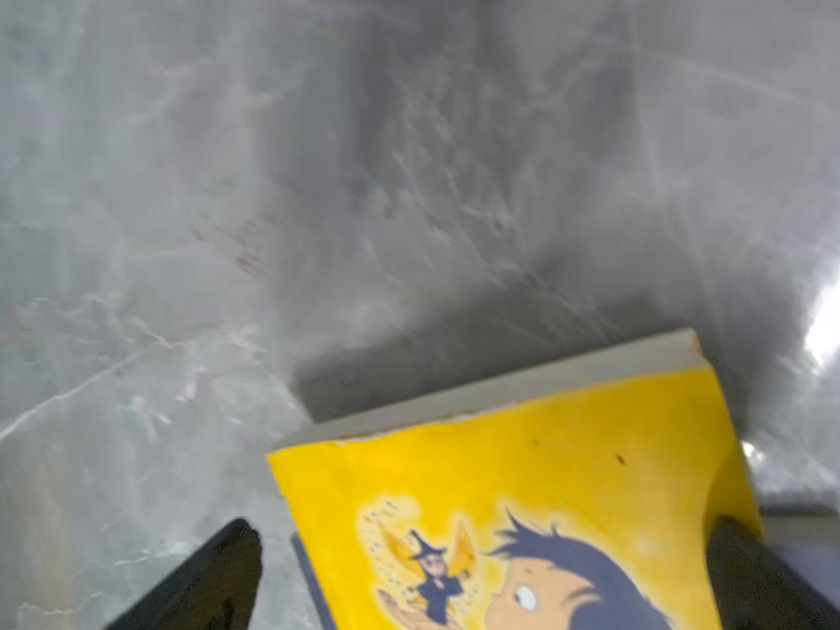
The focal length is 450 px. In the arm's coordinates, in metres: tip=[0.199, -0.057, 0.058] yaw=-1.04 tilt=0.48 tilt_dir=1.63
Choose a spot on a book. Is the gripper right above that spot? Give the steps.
Book: pixel (509, 509)
Spot straight below the gripper: (508, 475)
Error right in the picture ≈ 0.000 m
Error up in the picture ≈ -0.009 m
Picture right, in the arm's axes = (cos(yaw), sin(yaw)) = (cos(-1.04), sin(-1.04)) = (0.506, -0.862)
Picture up, in the arm's axes = (-sin(yaw), cos(yaw)) = (0.862, 0.506)
Move = error right × picture right + error up × picture up = 0.000 × (0.506, -0.862) + (-0.009) × (0.862, 0.506) = (-0.008, -0.005) m
New position = tip + move = (0.199, -0.057) + (-0.008, -0.005) = (0.191, -0.062) m
Distance to move = √((-0.008)² + (-0.005)²) = 0.009 m
Lined up (within 0.02 m)? 0.009 < 0.02, so yes
